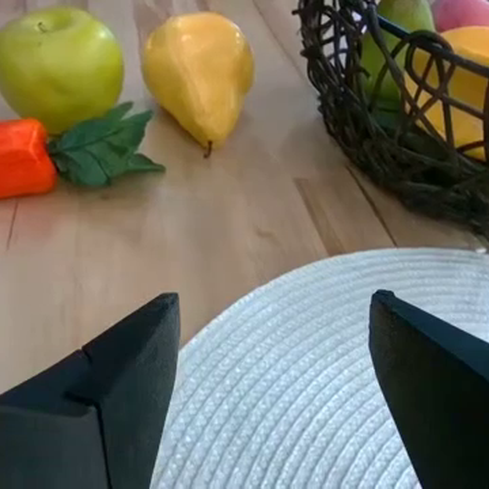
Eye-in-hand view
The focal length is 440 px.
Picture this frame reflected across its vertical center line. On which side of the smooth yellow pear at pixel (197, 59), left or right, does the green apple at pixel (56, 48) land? right
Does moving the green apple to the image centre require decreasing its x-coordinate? no
